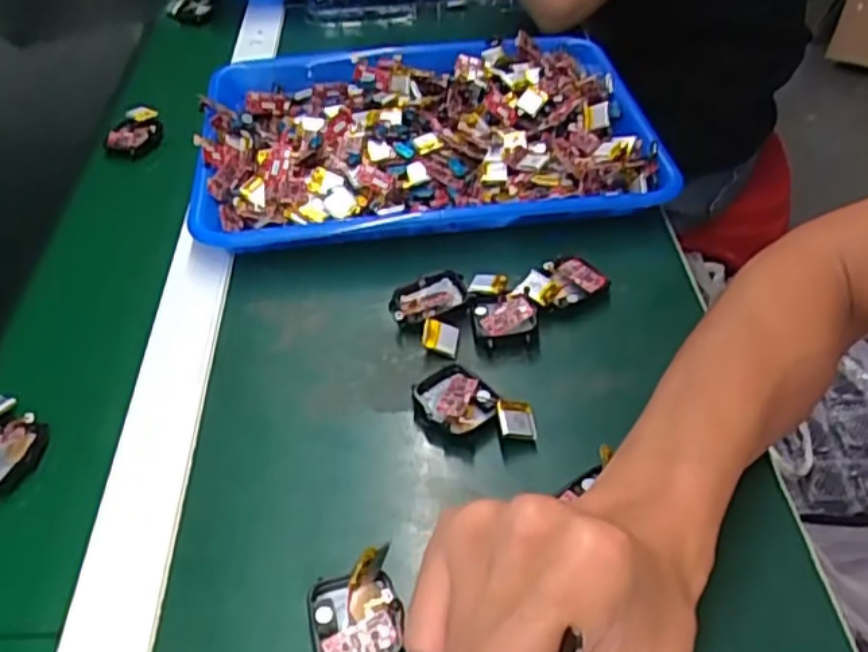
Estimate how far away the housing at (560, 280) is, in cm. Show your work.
Edges: (512, 294), (590, 263)
Real size: about 5.2 cm
Apparent size = sqrt((590 - 512)^2 + (294 - 263)^2) = 84 px
Focal length: about 770 px
Distance = focal length * real size / apparent size = 770 * 5.2 / 84 = 47.7 cm
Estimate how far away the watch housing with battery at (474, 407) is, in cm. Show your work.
Edges: (423, 379), (533, 442)
Real size: about 6.9 cm
Apparent size = sqrt((533 - 423)^2 + (442 - 379)^2) = 127 px
Distance = focal length * real size / apparent size = 770 * 6.9 / 127 = 41.8 cm
